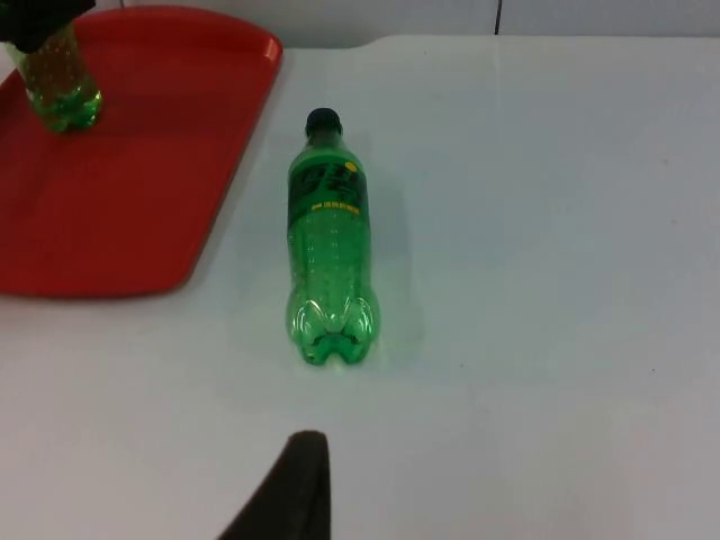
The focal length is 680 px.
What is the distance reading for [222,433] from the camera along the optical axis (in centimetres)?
43.2

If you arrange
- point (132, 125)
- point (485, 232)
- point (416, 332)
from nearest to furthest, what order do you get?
1. point (416, 332)
2. point (485, 232)
3. point (132, 125)

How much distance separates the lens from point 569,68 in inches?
27.01

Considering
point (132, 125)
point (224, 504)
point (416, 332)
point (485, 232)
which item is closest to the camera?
point (224, 504)

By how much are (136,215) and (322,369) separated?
21.6 centimetres

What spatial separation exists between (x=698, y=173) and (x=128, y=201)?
47.5 cm

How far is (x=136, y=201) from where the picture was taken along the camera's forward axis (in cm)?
56.9

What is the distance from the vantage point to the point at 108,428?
437 millimetres

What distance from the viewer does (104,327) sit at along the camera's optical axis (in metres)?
0.489

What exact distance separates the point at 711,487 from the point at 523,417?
111mm

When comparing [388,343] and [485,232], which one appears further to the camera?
[485,232]

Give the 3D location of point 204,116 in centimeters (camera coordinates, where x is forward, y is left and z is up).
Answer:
(64.5, 14.5, 16.2)

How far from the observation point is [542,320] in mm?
484

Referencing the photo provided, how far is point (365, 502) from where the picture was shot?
401mm

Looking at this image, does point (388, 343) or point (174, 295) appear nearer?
point (388, 343)

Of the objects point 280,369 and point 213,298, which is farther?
point 213,298

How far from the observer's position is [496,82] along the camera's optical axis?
26.50 inches

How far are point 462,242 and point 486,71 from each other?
0.240 meters

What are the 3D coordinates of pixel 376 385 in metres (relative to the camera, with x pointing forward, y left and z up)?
(0.452, -0.012, -0.063)

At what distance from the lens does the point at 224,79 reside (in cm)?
68.4

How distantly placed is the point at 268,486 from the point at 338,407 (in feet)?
1.158

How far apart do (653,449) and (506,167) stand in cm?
27.2

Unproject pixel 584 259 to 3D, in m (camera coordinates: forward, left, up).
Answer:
(0.520, -0.170, 0.023)
